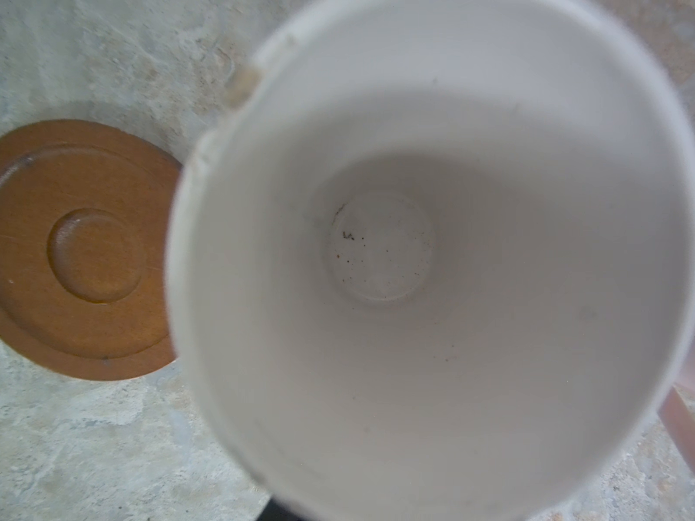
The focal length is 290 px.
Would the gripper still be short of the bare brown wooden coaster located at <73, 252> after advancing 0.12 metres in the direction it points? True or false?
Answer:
False
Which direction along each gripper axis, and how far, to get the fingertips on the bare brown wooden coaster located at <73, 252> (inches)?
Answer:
You'd move 5.6 inches left, 1.4 inches up and 2.4 inches forward.
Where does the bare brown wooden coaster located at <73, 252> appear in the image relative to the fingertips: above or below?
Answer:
In the image, the bare brown wooden coaster located at <73, 252> is above the fingertips.
